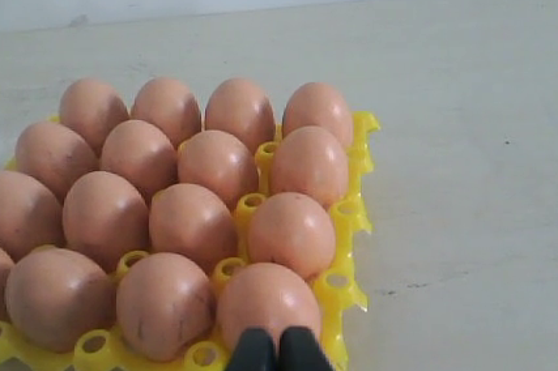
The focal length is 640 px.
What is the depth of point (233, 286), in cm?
26.8
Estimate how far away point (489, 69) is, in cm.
52.0
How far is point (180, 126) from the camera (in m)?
0.39
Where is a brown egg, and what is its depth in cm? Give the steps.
Location: (166, 303)
Opposite edges: (123, 333), (206, 274)
Apparent span = √((206 - 123)² + (333 - 274)²) = 102 px
Real span ≈ 4.3 cm
Distance = focal length · real span / apparent span = 640 · 4.3 / 102 = 27.0 cm
